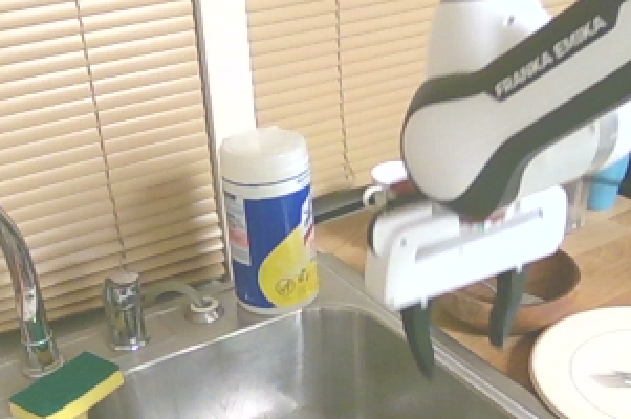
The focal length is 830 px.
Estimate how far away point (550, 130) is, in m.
0.483
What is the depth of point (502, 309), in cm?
78.6
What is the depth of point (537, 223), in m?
0.745
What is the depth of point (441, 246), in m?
0.703
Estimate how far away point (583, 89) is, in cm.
46.0
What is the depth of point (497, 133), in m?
0.509
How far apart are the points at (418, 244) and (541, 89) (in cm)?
23.5
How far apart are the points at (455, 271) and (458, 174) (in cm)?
20.2
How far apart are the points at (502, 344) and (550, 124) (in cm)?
37.2
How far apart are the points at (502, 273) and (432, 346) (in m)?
0.097
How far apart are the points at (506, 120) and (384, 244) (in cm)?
20.7
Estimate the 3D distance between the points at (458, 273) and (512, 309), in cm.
9.7
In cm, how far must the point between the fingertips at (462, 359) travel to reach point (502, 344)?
4.2
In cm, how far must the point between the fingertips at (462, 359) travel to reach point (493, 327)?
4.5
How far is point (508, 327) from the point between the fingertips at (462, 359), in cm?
5.3
